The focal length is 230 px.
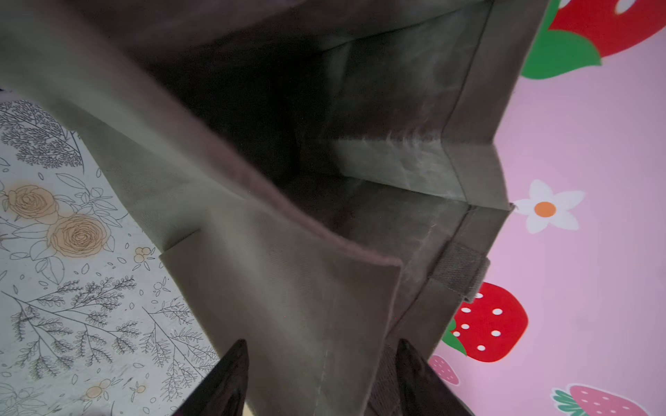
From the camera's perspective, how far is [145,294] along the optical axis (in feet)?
0.85

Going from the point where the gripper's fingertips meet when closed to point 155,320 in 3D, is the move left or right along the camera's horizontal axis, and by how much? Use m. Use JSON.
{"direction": "left", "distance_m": 0.195}

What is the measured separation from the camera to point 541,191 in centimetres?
22.6

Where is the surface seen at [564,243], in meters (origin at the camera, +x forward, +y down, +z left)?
(0.236, 0.026, -0.244)

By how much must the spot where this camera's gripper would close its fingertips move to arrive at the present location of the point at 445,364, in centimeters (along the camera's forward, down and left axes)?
(36.0, 22.2, -23.6)

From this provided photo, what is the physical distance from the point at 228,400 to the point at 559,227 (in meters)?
0.31

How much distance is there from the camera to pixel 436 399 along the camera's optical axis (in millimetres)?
64

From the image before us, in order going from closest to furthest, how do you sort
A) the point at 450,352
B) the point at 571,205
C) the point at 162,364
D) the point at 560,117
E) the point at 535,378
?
the point at 560,117 < the point at 571,205 < the point at 162,364 < the point at 535,378 < the point at 450,352

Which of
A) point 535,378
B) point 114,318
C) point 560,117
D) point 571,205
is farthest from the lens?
point 535,378

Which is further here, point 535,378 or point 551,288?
point 535,378

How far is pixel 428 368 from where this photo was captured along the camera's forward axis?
7.6 centimetres

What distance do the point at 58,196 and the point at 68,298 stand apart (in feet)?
0.30

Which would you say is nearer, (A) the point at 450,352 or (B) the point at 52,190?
(B) the point at 52,190

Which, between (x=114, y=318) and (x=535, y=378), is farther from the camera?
(x=535, y=378)

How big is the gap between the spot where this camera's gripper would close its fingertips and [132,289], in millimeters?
260

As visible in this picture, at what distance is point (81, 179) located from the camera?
8.53 inches

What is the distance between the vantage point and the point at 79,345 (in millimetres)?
229

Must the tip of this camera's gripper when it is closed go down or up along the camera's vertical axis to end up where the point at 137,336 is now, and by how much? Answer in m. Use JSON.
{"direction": "down", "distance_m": 0.075}

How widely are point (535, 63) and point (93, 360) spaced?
19.01 inches

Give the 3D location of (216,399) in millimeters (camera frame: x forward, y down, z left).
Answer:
(66, 49, 31)

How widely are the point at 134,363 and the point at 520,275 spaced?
46.0cm

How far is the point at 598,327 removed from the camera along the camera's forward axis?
0.25 m

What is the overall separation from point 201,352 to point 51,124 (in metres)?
0.27

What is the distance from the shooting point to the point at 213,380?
0.07 meters

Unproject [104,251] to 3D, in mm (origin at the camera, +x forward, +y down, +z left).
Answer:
(233, 33, 221)

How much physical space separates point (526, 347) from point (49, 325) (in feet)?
1.81

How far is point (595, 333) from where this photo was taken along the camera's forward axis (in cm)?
25.8
